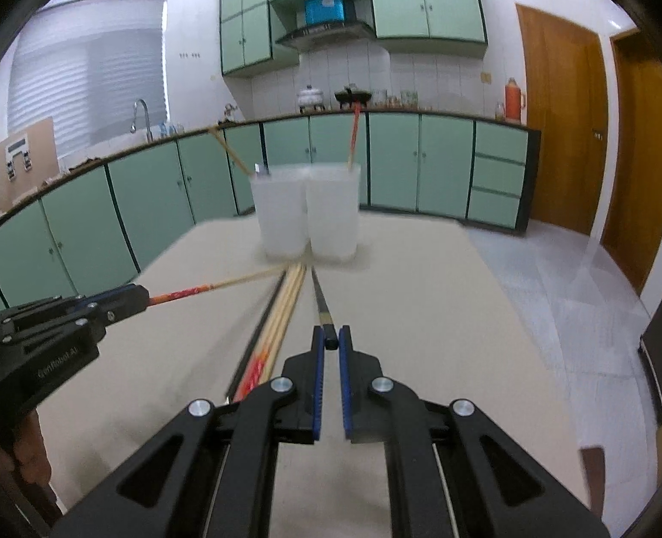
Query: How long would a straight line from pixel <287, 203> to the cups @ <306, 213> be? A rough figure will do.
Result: Approx. 0.03 meters.
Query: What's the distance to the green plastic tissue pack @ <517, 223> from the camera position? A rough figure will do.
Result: Green plastic tissue pack not visible.
